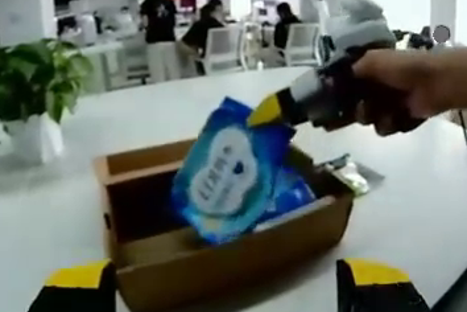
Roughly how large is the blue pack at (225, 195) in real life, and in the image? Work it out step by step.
Real size ≈ 14.5 cm
Endpoints: (204, 237), (261, 125)
Size in pixels = √((261 − 204)² + (237 − 125)²) = 126 px
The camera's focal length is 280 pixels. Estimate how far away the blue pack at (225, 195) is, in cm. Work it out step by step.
Distance = focal length × real size ÷ size in pixels = 280 × 14.5 ÷ 126 = 32.2 cm
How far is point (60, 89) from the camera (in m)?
0.543
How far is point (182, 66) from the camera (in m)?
3.028
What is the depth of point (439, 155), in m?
0.527
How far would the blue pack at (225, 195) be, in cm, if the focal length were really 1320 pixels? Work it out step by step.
Distance = focal length × real size ÷ size in pixels = 1320 × 14.5 ÷ 126 = 151.9 cm
